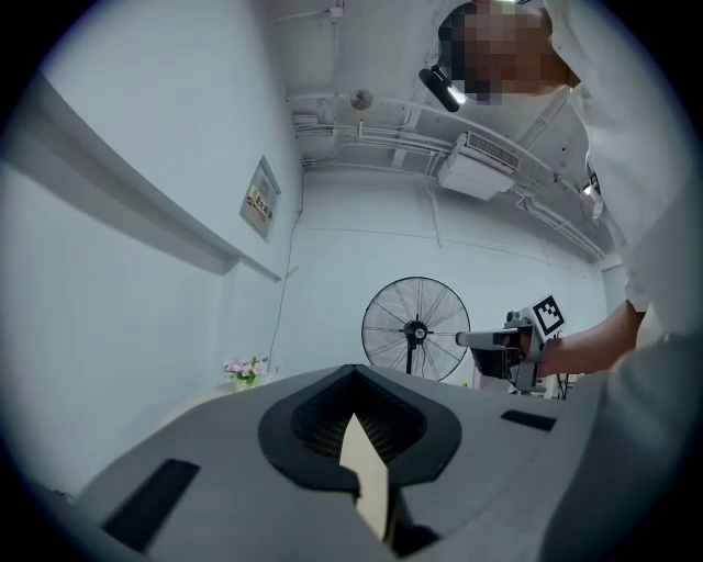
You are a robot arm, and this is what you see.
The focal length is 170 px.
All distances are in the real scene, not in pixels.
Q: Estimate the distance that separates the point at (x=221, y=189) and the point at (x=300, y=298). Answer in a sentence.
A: The point at (x=221, y=189) and the point at (x=300, y=298) are 1.21 m apart.
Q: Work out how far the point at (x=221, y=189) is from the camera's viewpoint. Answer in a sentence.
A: From the lens, the point at (x=221, y=189) is about 0.67 m away.
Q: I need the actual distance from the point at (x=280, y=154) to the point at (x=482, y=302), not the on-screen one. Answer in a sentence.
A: distance from the point at (x=280, y=154) to the point at (x=482, y=302) is roughly 2.77 m
